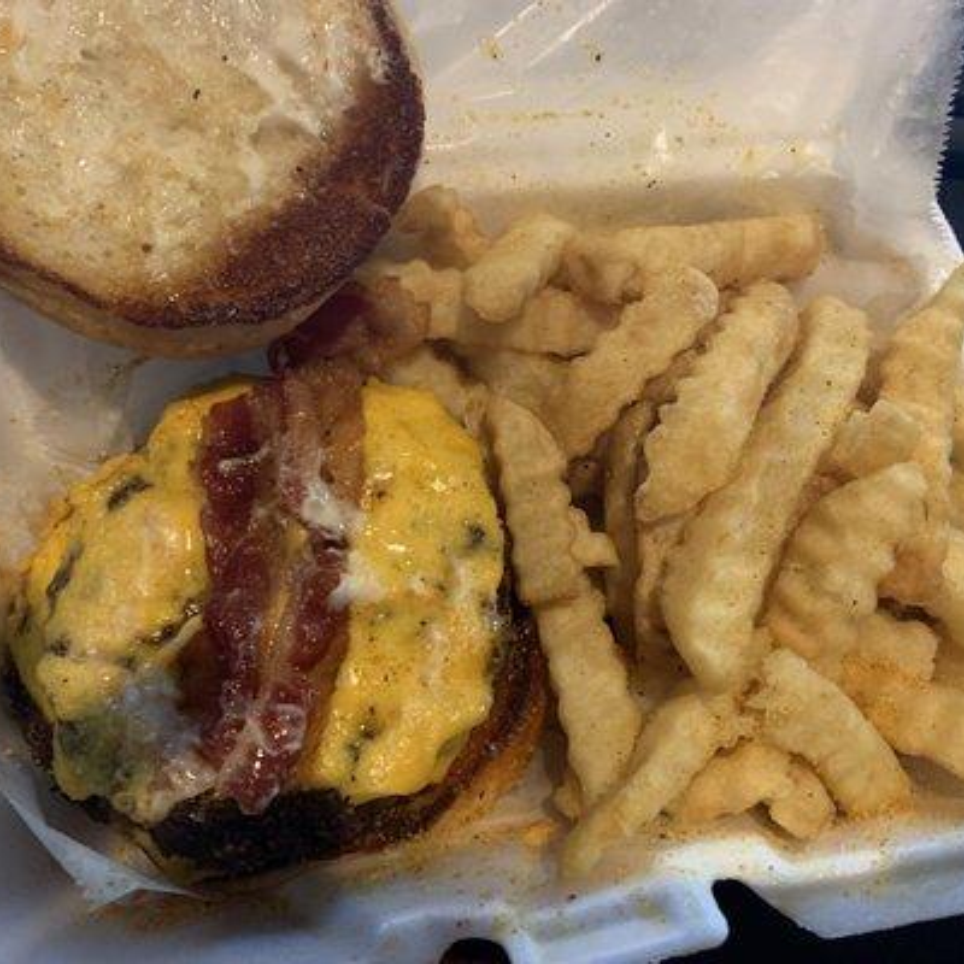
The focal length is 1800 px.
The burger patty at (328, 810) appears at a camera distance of 343 millimeters.
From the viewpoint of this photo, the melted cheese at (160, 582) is 347 millimeters away.
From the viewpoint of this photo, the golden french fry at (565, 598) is 355 millimeters away.
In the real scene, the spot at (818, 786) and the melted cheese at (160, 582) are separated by 132 millimeters, point to point.
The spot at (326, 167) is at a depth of 362 millimeters.
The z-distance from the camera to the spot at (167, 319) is 352 millimeters.
